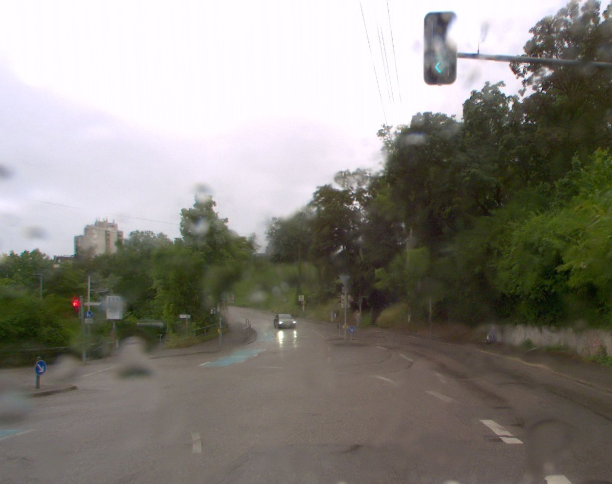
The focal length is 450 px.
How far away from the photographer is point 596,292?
44.9ft

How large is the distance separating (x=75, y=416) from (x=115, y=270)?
84.0 meters

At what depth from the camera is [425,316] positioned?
35.3m

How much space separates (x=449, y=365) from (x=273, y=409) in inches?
333

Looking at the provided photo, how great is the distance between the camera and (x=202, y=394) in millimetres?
11380

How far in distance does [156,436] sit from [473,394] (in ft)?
19.9

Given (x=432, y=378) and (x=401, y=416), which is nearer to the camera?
(x=401, y=416)

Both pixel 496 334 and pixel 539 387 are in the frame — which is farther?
pixel 496 334

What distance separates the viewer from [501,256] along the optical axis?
2254 cm

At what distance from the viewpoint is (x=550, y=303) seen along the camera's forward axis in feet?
57.8

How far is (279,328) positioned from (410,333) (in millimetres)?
16190

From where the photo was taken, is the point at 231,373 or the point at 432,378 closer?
the point at 432,378

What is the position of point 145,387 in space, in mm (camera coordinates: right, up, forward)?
(-4353, -4049, 13259)

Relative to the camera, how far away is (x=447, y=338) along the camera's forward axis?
29513mm

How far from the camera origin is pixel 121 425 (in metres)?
8.11

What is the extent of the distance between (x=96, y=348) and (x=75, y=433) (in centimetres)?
2685

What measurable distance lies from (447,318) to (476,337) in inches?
268

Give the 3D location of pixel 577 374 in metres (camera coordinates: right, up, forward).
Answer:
(7.37, -3.43, 10.73)

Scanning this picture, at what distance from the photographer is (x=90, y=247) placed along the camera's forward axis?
87.8 metres

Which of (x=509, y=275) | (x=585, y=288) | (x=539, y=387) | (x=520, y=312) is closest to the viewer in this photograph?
(x=539, y=387)

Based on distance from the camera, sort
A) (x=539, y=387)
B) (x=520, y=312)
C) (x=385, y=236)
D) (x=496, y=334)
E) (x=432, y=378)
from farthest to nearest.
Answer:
(x=385, y=236)
(x=496, y=334)
(x=520, y=312)
(x=432, y=378)
(x=539, y=387)

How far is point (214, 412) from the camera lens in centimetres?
872

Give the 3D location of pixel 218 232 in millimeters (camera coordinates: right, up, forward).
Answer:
(-6707, 559, 39918)
